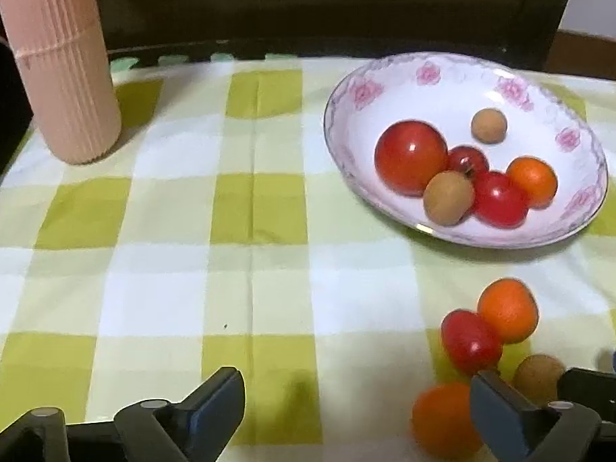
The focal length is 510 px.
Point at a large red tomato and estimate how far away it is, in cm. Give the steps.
Pixel: (412, 153)
Edge pixels: (384, 182), (435, 129)
Span in pixels = sqrt((435 - 384)^2 + (182 - 129)^2) = 74 px
Physical span: about 4.2 cm
Depth = focal length * physical span / span in pixels = 510 * 4.2 / 74 = 28.9 cm
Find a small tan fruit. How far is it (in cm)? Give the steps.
Pixel: (449, 193)
Edge pixels: (426, 187), (469, 209)
Span in pixels = sqrt((469 - 426)^2 + (209 - 187)^2) = 48 px
Physical span: about 2.7 cm
Depth = focal length * physical span / span in pixels = 510 * 2.7 / 48 = 28.7 cm
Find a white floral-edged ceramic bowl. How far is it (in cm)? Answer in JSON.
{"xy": [438, 89], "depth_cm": 35.8}
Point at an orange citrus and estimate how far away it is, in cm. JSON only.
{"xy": [505, 305], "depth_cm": 24.2}
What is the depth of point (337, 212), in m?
0.298
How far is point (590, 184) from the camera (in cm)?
29.4
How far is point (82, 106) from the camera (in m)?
0.268
